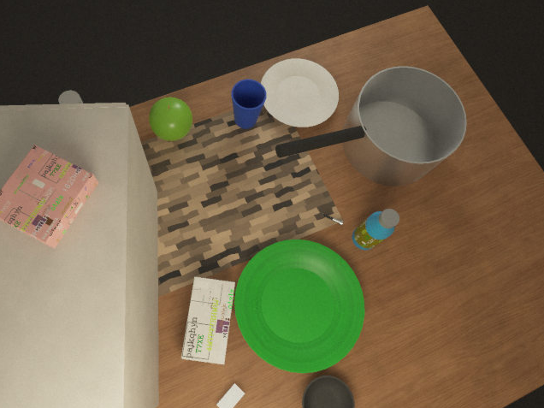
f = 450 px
the block at (230, 398) depth (from camera) (cm)	72.1
the box at (43, 196) observed depth (cm)	46.4
distance between the box at (43, 196) and the surface at (376, 177) (cm)	60.9
the plate at (299, 306) observed depth (cm)	79.2
true distance the cup at (247, 98) to the surface at (411, 96) (cm)	33.5
farthest of the cup at (247, 98) and the surface at (468, 49)	surface at (468, 49)
